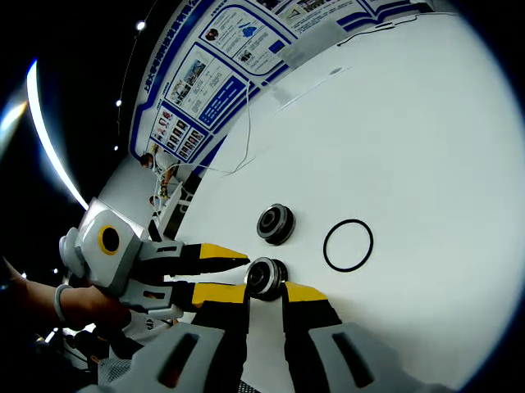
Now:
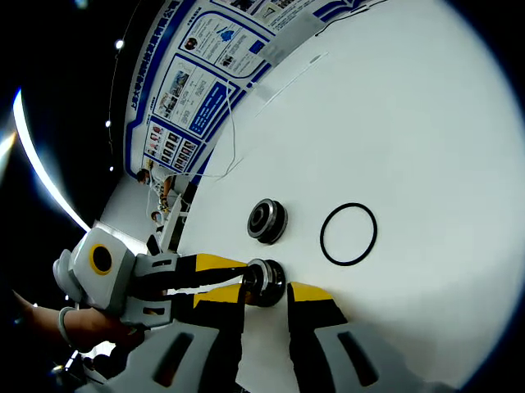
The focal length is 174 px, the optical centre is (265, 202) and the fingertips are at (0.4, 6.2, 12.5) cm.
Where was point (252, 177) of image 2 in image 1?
[263, 179]
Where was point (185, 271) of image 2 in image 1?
[189, 258]
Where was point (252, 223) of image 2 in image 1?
[262, 224]
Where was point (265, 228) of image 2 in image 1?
[275, 230]
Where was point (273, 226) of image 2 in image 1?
[282, 229]
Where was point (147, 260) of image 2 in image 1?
[152, 245]
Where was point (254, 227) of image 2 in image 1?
[264, 228]
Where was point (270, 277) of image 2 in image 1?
[275, 275]
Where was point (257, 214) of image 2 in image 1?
[269, 216]
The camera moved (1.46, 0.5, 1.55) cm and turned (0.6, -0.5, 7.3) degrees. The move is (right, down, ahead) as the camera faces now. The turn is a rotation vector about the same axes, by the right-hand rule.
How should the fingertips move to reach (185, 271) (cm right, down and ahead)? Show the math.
Same point in image 1: (189, 258)
Lens distortion: too large to triangulate
Estimated depth ≈ 13.5 cm
Right of the camera ≈ -7.2 cm
Down from the camera ≈ 6.2 cm
From the fingertips = (right, down, depth) - fingertips = (-7.2, 6.2, 13.5) - (0.4, 6.2, 12.5) = (-7.6, 0.0, 1.0) cm
Would the fingertips close on that exact spot? no
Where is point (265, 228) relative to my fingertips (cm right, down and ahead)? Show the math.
Same point in image 1: (275, 230)
Lens distortion: small
Without the rotation = (275, 230) rotated by (-0.6, 0.5, -7.3) degrees = (280, 230)
Disparity in x = 280 - 265 = 15 px
Pixels from centre = 280 - 265 = 15 px
Depth = (focal length · move right - pixels from centre · move ahead) / disparity = (174 · 1.46 - 15 · 1.55) / 15 = (254.04 - 23.25) / 15 = 230.79 / 15 = 15.4 cm
Right of the camera = (x - centre x) · depth / focal length = (265 - 265) · 15.4 / 174 = 0.0 cm
Down from the camera = (y - centre y) · depth / focal length = (228 - 202) · 15.4 / 174 = 2.3 cm
From the fingertips = (right, down, depth) - fingertips = (0.0, 2.3, 15.4) - (0.4, 6.2, 12.5) = (-0.4, -3.9, 2.9) cm
Would the fingertips close on that exact spot? no
